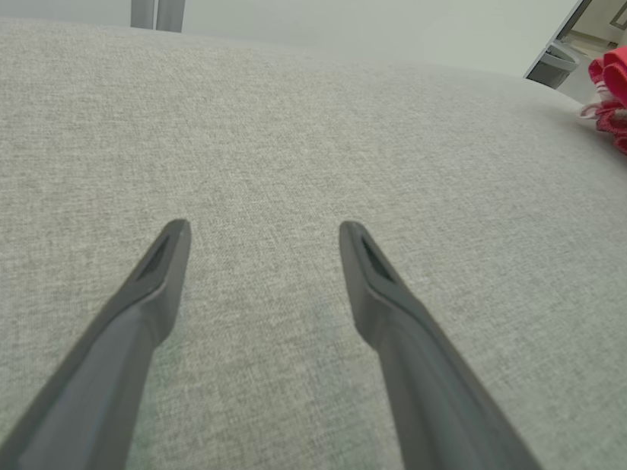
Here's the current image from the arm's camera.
Operator: Give the depth of the spot at pixel (263, 35) relative to the camera.
Robot: 596 mm
Operator: What's the range from the camera to the spot at pixel (177, 373)?
Robot: 98 mm
Operator: Checking: how far is the spot at pixel (475, 340) from my camera right now?
Robot: 146 mm
Operator: How far away from the viewer does the spot at pixel (375, 262) sit?
Robot: 93 mm
